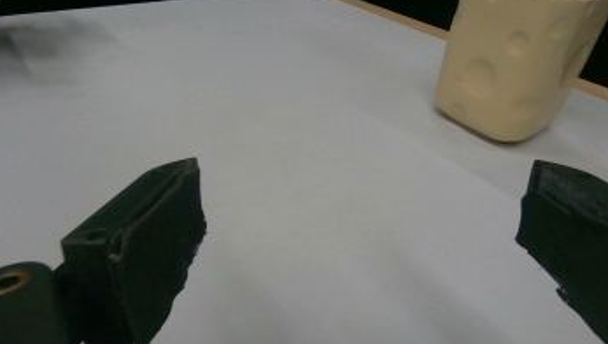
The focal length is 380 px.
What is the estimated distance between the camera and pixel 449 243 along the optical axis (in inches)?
8.15

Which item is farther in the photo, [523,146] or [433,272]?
[523,146]

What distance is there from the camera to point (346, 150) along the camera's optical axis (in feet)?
0.89

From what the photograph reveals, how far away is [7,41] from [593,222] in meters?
0.51

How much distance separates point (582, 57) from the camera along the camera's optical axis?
0.833 ft

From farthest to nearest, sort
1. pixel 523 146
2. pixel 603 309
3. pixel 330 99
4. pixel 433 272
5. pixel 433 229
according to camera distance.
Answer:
pixel 330 99 → pixel 523 146 → pixel 433 229 → pixel 433 272 → pixel 603 309

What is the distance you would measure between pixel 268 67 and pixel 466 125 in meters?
0.20

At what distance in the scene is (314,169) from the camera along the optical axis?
25.3 cm

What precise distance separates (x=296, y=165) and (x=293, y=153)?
14mm

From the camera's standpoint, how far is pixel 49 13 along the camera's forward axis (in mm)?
469

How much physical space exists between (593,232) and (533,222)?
16 mm

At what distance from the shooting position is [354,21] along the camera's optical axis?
507 millimetres

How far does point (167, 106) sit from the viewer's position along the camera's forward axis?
309 millimetres

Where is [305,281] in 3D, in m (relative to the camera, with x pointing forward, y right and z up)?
(0.185, 0.001, -0.053)

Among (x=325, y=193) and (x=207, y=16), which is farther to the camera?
(x=207, y=16)

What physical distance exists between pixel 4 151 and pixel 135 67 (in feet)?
0.47

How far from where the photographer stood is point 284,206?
22.4 cm

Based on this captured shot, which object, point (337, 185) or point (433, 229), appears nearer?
point (433, 229)

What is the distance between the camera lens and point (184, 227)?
8.3 cm

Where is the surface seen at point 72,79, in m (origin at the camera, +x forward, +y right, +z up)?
(0.337, -0.202, 0.081)

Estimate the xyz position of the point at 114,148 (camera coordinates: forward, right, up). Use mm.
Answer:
(261, -127, 16)

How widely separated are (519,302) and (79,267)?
0.614 ft

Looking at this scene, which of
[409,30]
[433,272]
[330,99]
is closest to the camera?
[433,272]
